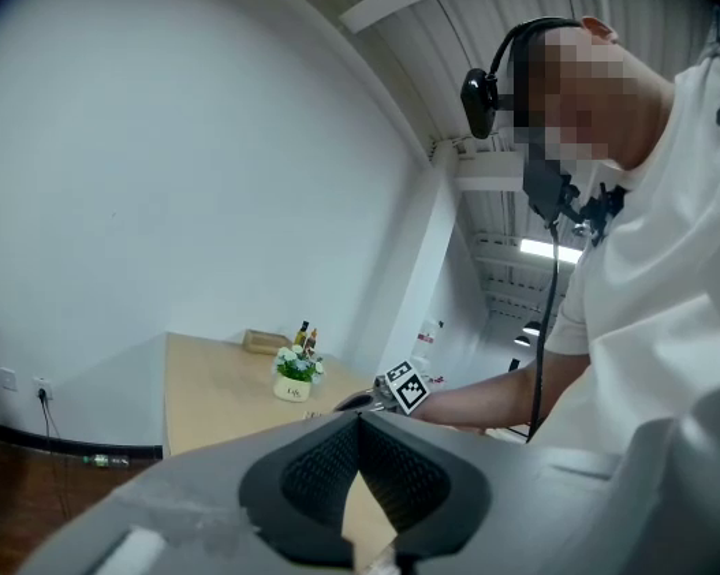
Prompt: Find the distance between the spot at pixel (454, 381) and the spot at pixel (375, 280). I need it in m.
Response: 3.71 m

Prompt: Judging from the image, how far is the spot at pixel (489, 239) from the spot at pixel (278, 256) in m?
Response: 3.17 m

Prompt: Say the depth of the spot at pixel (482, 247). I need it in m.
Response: 3.16 m

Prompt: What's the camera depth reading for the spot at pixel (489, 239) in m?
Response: 2.94 m

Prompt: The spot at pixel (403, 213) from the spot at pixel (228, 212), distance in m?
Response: 1.32 m

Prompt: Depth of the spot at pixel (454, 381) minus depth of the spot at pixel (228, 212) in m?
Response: 3.19 m

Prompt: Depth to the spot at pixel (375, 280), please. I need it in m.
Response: 1.58 m

